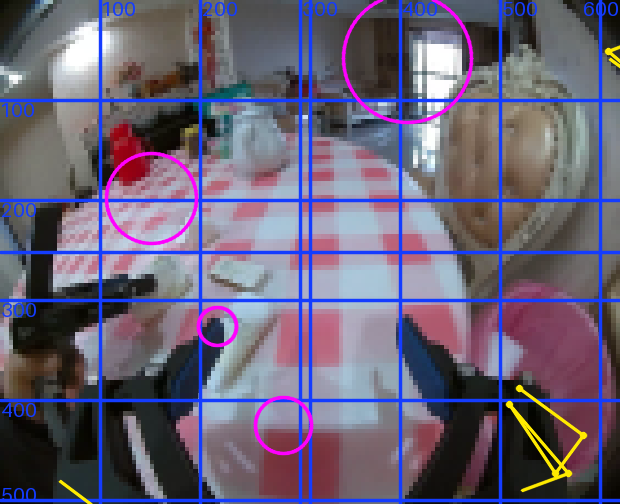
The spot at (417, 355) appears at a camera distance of 8 cm.
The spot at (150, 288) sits 21 cm from the camera.
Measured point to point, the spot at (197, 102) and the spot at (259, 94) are 284 cm apart.
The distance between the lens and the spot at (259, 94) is 269 cm.
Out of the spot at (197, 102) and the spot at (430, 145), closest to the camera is the spot at (197, 102).
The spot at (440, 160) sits 65 cm from the camera.
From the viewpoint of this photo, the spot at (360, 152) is 55 cm away.
